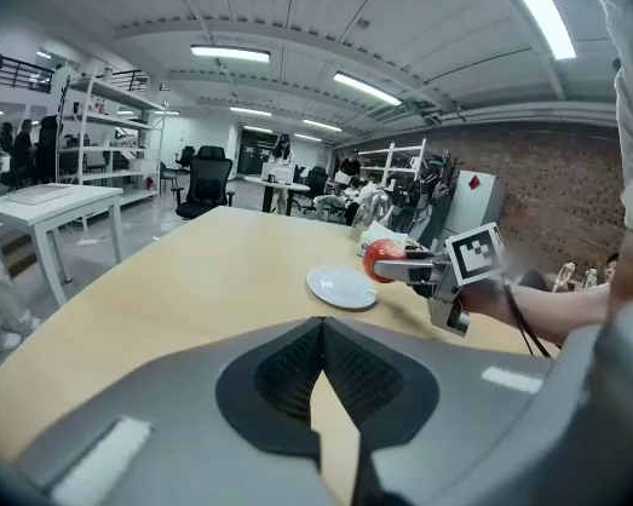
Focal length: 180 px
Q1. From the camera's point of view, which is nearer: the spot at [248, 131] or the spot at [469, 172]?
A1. spot at [469, 172]

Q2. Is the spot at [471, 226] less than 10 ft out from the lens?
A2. Yes.

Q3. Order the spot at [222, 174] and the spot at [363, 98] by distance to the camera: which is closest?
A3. spot at [222, 174]

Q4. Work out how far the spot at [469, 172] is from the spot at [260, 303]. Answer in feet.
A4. 9.2

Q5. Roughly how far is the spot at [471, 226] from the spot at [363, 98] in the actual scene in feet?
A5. 11.3

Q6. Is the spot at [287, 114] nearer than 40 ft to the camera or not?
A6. Yes.

